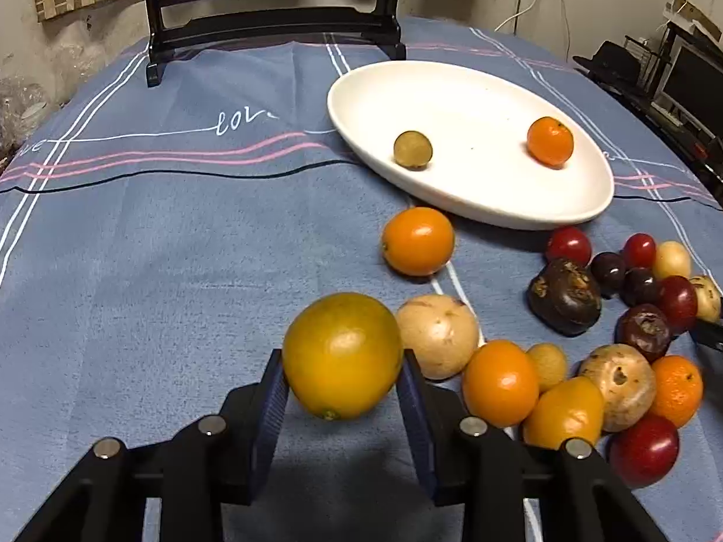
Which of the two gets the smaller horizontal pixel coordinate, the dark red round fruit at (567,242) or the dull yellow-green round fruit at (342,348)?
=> The dull yellow-green round fruit.
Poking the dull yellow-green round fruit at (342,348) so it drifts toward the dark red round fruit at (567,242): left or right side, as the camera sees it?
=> Left.
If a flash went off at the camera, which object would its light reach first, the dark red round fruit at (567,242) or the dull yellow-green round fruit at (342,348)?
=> The dull yellow-green round fruit.
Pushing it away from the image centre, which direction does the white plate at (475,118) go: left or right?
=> Right.
